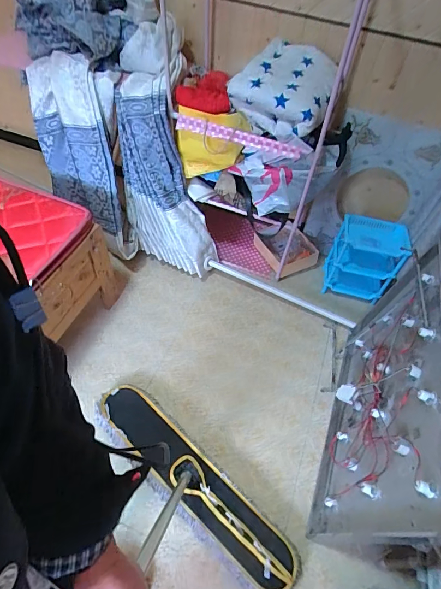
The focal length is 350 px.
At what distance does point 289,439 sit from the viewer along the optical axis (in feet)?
3.965

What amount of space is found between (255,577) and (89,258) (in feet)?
3.427

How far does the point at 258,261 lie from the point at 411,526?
1.181m

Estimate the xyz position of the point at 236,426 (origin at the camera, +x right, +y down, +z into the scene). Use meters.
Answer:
(0.056, 0.457, 1.214)

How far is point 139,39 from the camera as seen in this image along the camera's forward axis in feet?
4.277

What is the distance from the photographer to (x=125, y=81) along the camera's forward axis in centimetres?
136.0

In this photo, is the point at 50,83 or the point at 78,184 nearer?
the point at 50,83

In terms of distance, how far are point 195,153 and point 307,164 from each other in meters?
0.419

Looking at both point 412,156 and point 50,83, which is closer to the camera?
point 50,83

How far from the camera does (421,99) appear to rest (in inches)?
55.86

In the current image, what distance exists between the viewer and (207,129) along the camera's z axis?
50.33 inches

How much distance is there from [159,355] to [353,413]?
71.3cm

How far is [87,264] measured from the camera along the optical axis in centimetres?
117.1

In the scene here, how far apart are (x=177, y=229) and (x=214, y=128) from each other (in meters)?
0.410

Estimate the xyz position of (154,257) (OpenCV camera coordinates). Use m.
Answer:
(-0.302, -0.172, 1.609)

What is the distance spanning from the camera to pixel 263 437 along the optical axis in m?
1.202

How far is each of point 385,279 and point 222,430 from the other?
0.955 metres

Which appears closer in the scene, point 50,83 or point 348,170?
point 50,83

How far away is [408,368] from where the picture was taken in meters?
0.942

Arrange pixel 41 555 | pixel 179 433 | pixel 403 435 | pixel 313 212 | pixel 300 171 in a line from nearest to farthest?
1. pixel 41 555
2. pixel 403 435
3. pixel 179 433
4. pixel 300 171
5. pixel 313 212

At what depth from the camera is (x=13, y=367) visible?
0.192m

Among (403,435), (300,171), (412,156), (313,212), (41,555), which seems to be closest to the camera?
(41,555)

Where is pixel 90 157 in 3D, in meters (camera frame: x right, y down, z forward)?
(-0.490, -0.517, 1.320)
